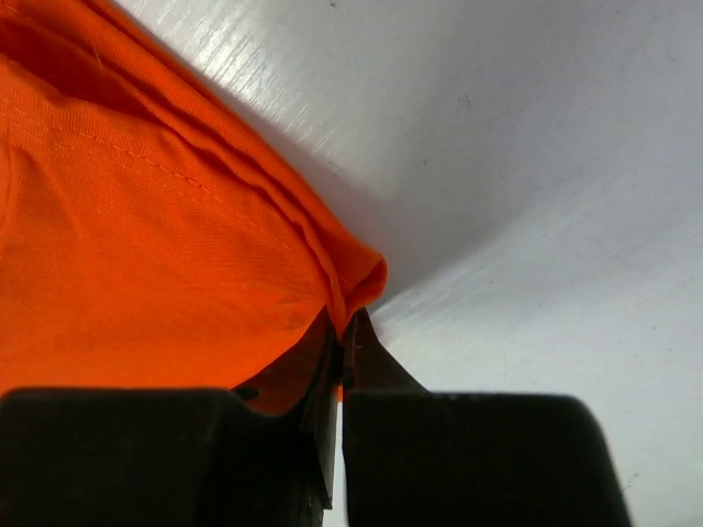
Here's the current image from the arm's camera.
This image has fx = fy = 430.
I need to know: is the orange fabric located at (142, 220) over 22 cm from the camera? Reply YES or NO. NO
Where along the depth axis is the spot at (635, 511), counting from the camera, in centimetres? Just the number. 23.4
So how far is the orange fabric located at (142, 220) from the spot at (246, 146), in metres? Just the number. 0.043
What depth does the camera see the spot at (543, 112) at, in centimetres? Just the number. 10.5
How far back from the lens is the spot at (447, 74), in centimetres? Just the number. 10.1
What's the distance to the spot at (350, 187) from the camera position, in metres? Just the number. 0.120
